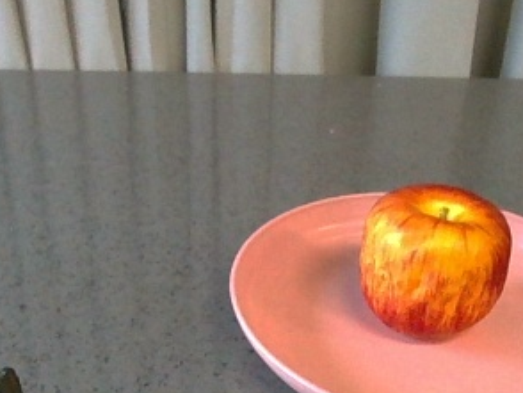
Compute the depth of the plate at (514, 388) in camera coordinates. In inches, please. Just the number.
12.4

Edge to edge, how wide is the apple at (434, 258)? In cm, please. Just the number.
6.7

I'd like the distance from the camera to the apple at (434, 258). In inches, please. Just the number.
12.1

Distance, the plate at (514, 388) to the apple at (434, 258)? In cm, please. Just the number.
7.0

